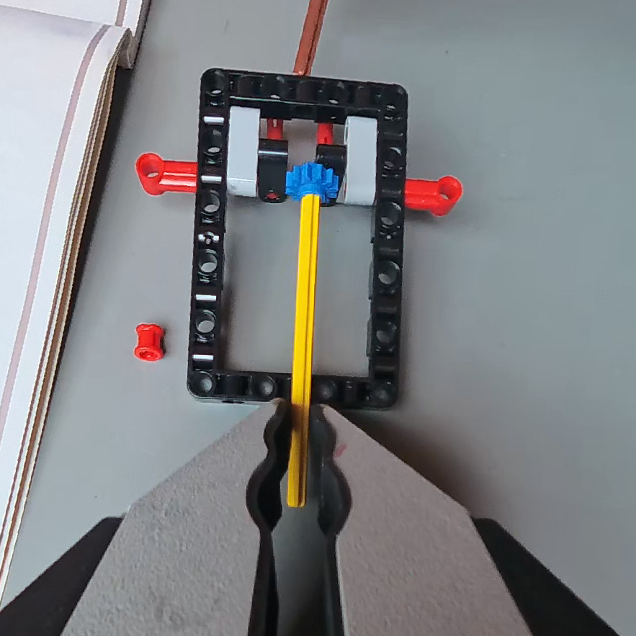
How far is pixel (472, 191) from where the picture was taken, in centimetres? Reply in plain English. Pixel (472, 191) appears at a camera distance of 20.3 centimetres.
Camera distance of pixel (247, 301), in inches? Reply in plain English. Pixel (247, 301) appears at a camera distance of 6.9 inches.
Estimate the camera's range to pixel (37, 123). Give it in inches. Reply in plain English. Along the camera's viewing axis, pixel (37, 123) is 7.1 inches out.
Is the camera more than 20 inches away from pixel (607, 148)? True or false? false
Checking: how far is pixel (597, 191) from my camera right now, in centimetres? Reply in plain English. From the lens, pixel (597, 191) is about 20.8 centimetres away.
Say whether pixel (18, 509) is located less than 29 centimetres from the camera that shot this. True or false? true
